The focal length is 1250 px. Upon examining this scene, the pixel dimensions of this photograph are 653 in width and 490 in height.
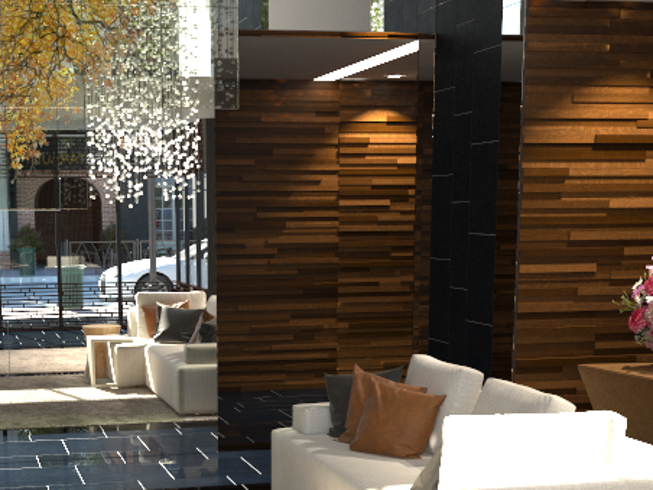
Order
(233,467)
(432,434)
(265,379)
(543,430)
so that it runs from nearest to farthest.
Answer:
(543,430)
(432,434)
(233,467)
(265,379)

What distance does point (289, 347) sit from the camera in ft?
38.2

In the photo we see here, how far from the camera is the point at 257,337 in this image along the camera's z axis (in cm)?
1156

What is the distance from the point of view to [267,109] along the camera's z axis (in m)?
11.5

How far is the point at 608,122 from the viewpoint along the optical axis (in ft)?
25.4

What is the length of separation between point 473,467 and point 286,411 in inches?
229

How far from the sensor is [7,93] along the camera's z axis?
7.16 m

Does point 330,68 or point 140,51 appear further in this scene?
point 330,68

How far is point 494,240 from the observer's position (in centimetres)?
790

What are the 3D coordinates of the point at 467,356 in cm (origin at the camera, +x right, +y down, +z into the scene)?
(92, 74, 827)

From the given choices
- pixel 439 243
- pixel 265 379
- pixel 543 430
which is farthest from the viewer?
pixel 265 379

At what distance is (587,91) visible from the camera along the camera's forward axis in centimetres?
769

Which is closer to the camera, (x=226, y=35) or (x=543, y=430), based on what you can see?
(x=543, y=430)

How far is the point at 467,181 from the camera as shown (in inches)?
327

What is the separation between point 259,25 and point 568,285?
8.71ft

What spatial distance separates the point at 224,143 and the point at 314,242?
3.97ft

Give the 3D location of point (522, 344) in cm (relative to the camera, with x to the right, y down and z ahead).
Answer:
(117, 61, 762)

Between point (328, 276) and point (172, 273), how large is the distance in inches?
139

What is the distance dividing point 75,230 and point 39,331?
2.31ft

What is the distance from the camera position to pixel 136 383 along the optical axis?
8.32 meters

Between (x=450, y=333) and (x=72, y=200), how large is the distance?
2.77 meters

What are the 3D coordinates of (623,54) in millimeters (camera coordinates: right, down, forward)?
(1713, -1073, 7749)
